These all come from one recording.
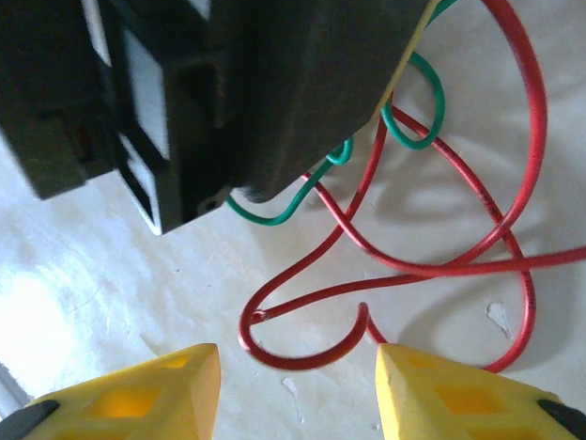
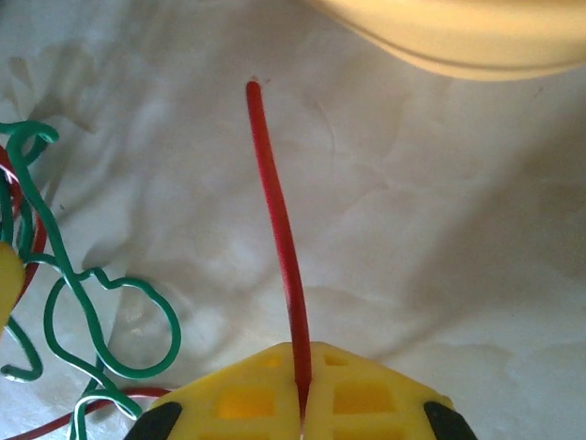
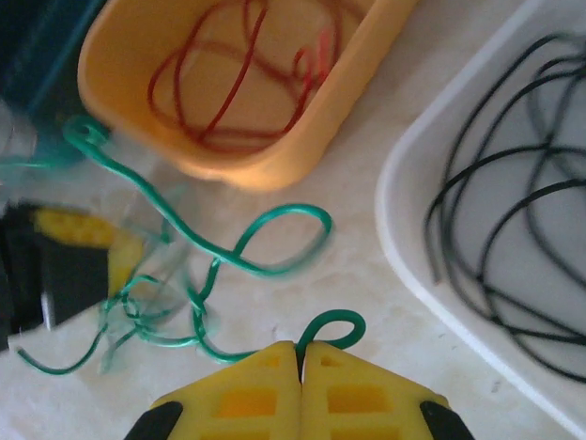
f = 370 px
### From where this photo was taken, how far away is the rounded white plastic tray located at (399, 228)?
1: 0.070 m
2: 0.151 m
2

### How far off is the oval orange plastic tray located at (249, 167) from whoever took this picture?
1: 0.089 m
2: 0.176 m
2

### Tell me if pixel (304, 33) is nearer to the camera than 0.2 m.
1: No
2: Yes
1

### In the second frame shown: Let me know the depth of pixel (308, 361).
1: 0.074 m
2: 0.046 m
1

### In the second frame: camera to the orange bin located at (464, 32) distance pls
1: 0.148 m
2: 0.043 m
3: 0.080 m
3

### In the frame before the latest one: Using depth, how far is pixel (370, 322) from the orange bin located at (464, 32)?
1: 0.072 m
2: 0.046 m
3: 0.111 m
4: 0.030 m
1

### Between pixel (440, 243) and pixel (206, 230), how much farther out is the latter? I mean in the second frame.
0.022 m

